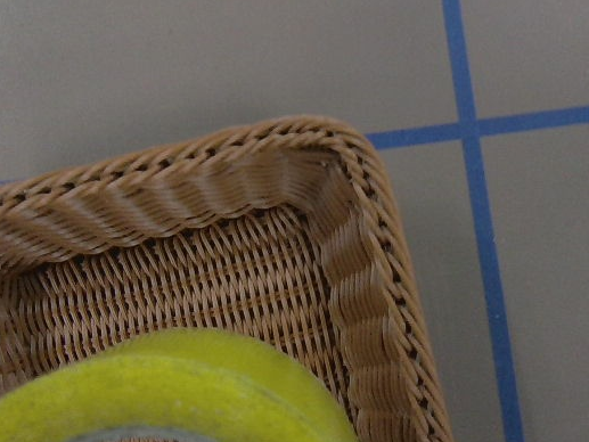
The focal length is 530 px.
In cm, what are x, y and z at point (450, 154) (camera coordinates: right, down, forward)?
(7.8, -3.3, 26.5)

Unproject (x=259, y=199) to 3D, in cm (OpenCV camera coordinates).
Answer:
(-1.7, -1.0, 25.7)

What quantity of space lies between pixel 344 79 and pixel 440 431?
171 mm

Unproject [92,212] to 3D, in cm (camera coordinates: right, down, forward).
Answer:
(-9.0, -0.4, 23.9)

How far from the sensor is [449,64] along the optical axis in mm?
265

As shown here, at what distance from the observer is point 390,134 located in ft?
0.88

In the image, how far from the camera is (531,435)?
0.853 ft

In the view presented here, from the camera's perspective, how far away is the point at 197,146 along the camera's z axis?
219 mm

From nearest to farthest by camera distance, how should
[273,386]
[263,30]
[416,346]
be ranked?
[273,386], [416,346], [263,30]

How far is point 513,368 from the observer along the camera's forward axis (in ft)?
0.86

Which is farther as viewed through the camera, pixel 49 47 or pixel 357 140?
pixel 49 47

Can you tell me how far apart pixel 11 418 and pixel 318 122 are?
0.492ft

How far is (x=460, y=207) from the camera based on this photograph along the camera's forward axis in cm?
26.4

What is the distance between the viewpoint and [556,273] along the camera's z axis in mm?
259

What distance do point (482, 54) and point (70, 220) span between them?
213 mm

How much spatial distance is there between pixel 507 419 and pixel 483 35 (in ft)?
0.63

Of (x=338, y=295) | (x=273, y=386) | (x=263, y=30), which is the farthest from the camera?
(x=263, y=30)

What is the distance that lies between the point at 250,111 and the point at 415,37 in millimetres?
91

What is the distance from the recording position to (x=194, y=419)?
112mm

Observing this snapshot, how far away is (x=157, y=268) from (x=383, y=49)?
6.21 inches

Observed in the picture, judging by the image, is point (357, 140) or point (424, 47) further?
point (424, 47)

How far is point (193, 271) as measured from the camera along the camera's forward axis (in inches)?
10.38

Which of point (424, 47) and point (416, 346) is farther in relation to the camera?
point (424, 47)
